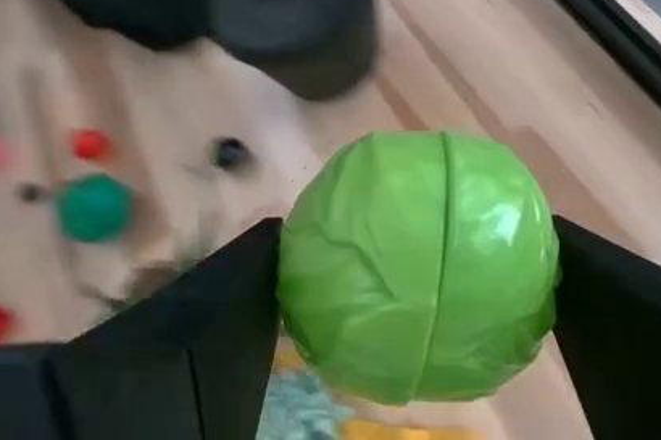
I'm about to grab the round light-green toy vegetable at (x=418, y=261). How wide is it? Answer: 50 mm.
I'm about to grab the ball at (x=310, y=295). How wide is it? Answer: 50 mm.
